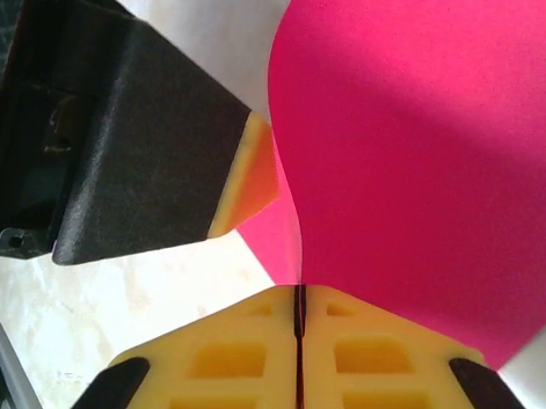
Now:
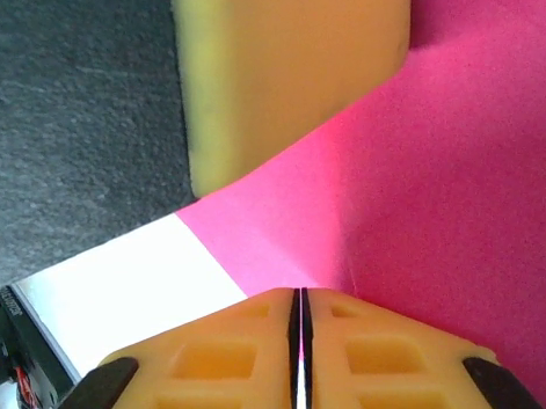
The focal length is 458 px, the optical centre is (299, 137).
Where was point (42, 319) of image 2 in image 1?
out of view
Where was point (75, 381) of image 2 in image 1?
[13, 388]
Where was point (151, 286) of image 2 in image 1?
[172, 274]
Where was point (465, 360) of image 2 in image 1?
on the gripper
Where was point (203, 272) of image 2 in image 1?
[238, 259]
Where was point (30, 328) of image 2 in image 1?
out of view
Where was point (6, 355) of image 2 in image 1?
out of view
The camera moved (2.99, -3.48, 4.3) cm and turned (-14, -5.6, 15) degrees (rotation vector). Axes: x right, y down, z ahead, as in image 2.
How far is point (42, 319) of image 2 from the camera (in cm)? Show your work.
Match in image 1: out of view, so can't triangulate
Estimated depth ≈ 30.0 cm
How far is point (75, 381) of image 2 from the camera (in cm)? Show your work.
Match in image 1: (13, 388)
Lens distortion: small
Without the rotation = (13, 388) rotated by (14, 5.6, -15) degrees = (146, 299)
Shift in y = 299 - 381 = -82 px
Pixels from centre = 299 - 137 = 162 px
Depth = (focal length * move down - pixels from centre * move ahead) / shift = (458 * (-3.48) - 162 * 4.3) / (-82) = (-1593.84 - 696.6) / (-82) = -2290.44 / (-82) = 27.9 cm
